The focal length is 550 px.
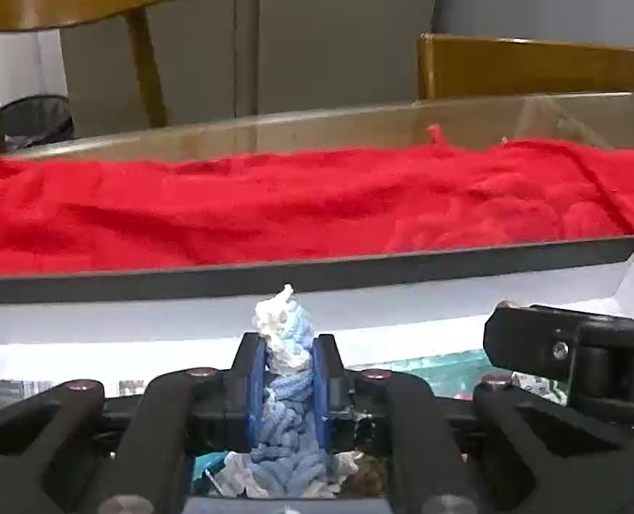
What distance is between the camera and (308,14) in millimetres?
1188

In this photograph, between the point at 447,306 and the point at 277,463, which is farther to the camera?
the point at 447,306

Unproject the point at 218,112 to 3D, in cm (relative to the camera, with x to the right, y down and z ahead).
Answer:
(-23.6, -34.6, 127.2)

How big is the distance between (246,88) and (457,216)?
107.0cm

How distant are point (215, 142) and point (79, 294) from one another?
0.184 meters

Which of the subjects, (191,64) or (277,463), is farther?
(191,64)

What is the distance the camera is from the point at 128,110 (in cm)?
117.9

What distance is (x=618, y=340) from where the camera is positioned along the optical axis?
10.7 cm

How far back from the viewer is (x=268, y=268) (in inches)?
8.07

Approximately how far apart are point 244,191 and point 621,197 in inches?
9.08

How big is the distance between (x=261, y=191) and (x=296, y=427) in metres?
0.171

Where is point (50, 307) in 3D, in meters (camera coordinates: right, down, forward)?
(-0.101, 0.020, 0.193)

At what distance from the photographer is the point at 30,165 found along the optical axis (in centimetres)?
28.7

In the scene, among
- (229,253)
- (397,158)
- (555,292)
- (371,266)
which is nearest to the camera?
(371,266)

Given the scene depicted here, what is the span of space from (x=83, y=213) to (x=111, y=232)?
19 millimetres

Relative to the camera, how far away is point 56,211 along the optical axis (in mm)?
258

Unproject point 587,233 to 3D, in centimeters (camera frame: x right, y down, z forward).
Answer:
(15.5, -1.1, 28.8)

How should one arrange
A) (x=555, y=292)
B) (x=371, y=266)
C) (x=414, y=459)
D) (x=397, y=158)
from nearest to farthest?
(x=414, y=459)
(x=371, y=266)
(x=555, y=292)
(x=397, y=158)

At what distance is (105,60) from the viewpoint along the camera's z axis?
1.092m

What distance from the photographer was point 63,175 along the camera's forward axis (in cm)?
28.5

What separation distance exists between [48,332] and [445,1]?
1416mm

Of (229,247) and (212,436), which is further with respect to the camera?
(229,247)

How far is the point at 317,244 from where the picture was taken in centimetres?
26.8
